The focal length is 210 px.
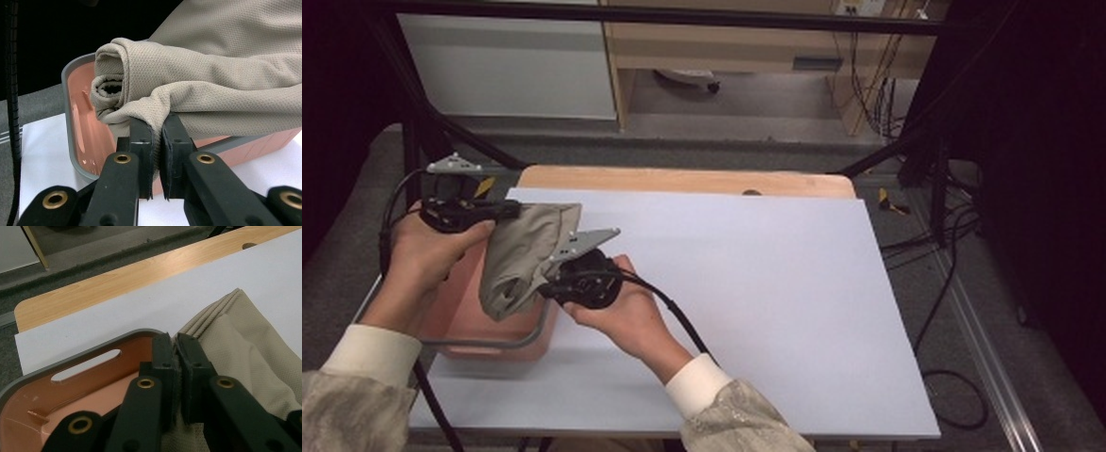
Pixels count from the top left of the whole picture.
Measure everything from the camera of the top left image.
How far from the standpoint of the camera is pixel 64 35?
105.3 centimetres

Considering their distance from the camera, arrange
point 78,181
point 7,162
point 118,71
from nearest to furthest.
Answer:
1. point 118,71
2. point 78,181
3. point 7,162

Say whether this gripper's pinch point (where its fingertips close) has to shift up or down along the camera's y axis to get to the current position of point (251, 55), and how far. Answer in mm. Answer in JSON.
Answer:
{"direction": "up", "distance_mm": 43}

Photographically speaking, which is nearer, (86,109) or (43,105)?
(86,109)

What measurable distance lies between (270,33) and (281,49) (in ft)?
0.04

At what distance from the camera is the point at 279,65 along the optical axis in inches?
4.67

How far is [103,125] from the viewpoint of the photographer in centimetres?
30.5

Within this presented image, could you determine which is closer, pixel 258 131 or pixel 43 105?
pixel 258 131

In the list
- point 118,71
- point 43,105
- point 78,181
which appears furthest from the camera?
point 43,105

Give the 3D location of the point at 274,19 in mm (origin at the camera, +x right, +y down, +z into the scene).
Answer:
(68, -53, 120)

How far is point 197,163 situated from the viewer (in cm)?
6.9

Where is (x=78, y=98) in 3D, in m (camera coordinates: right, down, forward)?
(-0.103, -0.021, 0.285)

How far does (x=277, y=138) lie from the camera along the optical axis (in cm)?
22.5

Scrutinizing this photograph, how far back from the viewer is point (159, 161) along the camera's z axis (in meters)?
0.09

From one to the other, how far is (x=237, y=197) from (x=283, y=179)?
0.23 meters

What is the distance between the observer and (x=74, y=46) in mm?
1115

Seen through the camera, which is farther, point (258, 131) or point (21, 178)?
point (21, 178)

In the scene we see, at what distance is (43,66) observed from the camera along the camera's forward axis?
115.1 centimetres

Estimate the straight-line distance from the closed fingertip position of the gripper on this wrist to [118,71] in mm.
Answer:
39

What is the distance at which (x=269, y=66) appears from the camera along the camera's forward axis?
0.12 metres

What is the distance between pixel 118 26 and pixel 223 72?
1.10 m

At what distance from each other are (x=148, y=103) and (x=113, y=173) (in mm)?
43

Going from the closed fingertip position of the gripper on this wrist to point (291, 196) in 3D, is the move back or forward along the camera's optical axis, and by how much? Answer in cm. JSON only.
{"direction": "back", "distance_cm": 5.5}

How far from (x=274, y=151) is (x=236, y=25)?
19.0 centimetres

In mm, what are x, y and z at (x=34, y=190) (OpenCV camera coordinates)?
(-146, 98, 245)

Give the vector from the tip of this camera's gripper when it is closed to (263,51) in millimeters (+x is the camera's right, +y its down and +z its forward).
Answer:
(68, -44, 16)

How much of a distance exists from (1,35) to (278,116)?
47.58 inches
